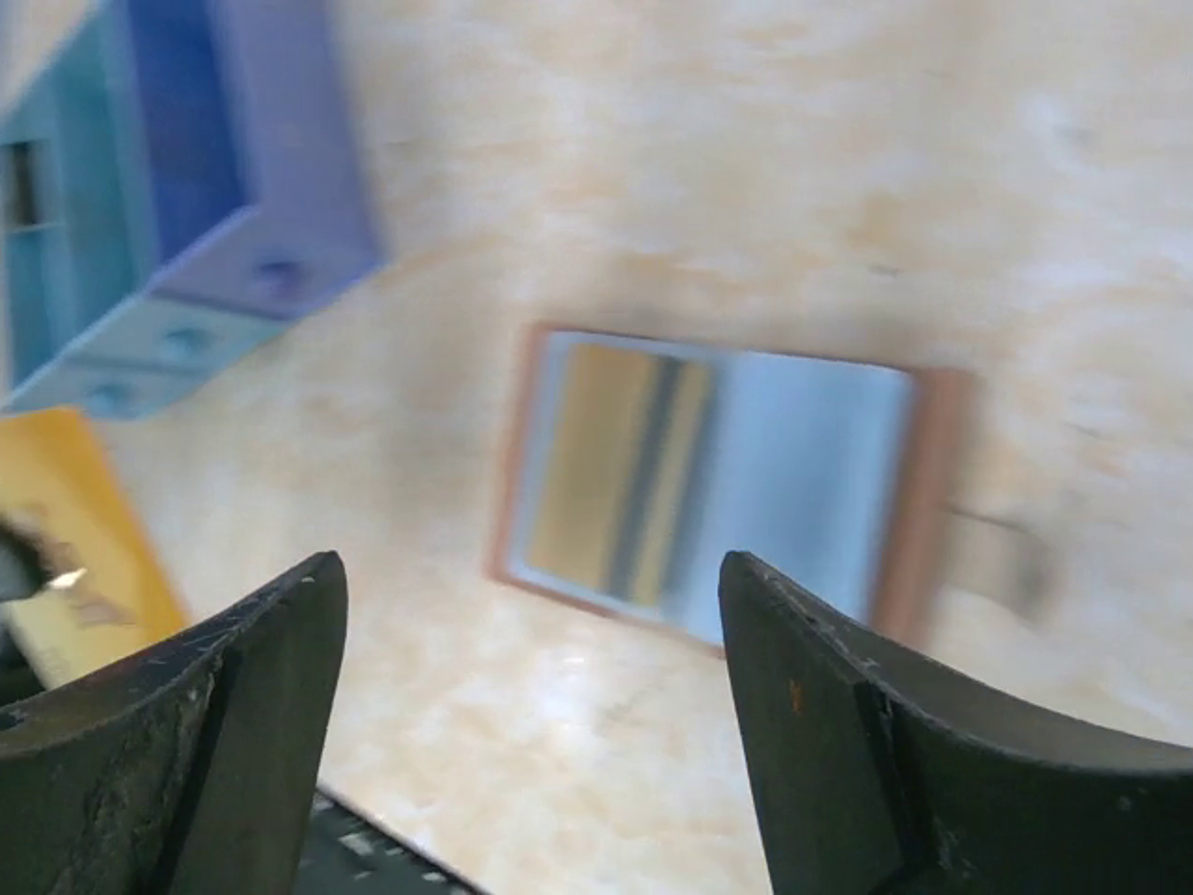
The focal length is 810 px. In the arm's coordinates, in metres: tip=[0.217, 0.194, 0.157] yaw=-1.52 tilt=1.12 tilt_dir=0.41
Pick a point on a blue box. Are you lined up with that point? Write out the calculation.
Blue box: pixel (172, 148)
Going straight down, the gripper lands at: (789, 562)
Gap right in the picture: about -0.267 m
Gap up in the picture: about 0.193 m
Picture right, in the arm's axes = (cos(yaw), sin(yaw)) = (cos(-1.52), sin(-1.52)) = (0.051, -0.999)
Picture up, in the arm's axes = (-sin(yaw), cos(yaw)) = (0.999, 0.051)
Move = gap right * picture right + gap up * picture up = -0.267 * (0.051, -0.999) + 0.193 * (0.999, 0.051) = (0.179, 0.277) m
New position = tip + move = (0.217, 0.194) + (0.179, 0.277) = (0.396, 0.471) m
Length of the move = sqrt(0.179^2 + 0.277^2) = 0.330 m
Lined up (within 0.02 m)? 0.330 >= 0.02, so no
